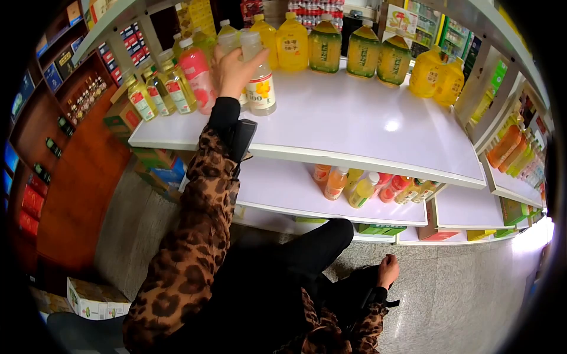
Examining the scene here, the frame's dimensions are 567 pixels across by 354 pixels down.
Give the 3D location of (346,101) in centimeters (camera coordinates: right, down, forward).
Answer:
(16.9, -20.3, 44.1)

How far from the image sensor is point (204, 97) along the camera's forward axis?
39.2cm

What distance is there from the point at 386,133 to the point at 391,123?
0.048m

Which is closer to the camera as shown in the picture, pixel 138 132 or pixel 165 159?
pixel 138 132

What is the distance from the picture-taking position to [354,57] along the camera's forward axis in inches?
17.54

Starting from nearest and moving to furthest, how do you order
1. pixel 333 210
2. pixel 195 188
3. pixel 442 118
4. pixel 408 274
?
pixel 195 188 < pixel 442 118 < pixel 333 210 < pixel 408 274

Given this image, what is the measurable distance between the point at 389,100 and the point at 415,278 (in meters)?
1.163

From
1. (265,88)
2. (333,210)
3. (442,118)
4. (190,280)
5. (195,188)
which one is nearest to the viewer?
(190,280)

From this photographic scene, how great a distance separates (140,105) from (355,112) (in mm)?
624

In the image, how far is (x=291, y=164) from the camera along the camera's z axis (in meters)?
0.761

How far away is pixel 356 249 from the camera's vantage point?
0.980 metres

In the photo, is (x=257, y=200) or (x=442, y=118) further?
(x=257, y=200)

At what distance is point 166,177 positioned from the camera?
91.8 cm

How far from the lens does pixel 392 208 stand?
69.7 centimetres

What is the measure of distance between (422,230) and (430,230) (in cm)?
7.2

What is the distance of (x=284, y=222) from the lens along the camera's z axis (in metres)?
1.008

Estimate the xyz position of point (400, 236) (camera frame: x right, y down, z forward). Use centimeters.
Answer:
(74.3, 38.7, 93.8)

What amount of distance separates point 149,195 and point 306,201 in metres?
1.332

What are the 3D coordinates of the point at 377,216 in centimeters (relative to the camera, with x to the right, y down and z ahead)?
(40.0, 17.2, 69.5)

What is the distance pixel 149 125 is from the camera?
446 millimetres

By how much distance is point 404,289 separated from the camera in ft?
2.712

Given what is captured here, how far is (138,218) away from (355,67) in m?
1.739

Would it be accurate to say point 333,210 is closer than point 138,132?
No
